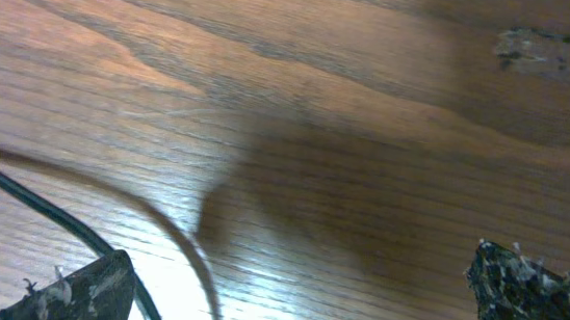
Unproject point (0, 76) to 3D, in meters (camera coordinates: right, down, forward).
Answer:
(-0.109, -0.032, 0.131)

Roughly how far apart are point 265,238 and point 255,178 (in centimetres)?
2.2

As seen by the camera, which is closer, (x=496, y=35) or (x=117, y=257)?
(x=117, y=257)

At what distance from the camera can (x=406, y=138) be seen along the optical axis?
0.388 ft

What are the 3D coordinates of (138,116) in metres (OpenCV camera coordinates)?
(-0.054, -0.016, 0.127)

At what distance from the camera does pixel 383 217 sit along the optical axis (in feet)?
0.390

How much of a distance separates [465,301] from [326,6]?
0.116 m

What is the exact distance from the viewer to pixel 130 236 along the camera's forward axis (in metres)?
0.127

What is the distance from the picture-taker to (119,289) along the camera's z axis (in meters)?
0.089

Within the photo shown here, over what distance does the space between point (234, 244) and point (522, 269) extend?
8.7 centimetres

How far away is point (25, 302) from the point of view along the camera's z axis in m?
0.065

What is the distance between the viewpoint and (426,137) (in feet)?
0.386

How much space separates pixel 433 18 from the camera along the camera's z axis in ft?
0.387

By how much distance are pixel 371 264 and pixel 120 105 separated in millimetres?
109

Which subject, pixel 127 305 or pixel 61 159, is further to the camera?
pixel 61 159

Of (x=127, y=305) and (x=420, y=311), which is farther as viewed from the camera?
(x=420, y=311)

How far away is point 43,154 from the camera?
13.0 centimetres

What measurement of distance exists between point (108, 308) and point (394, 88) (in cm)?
10.9

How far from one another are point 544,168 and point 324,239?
8.1cm

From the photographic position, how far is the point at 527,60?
115mm

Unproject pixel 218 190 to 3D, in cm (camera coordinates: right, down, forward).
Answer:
(-2.4, 1.1, 12.4)
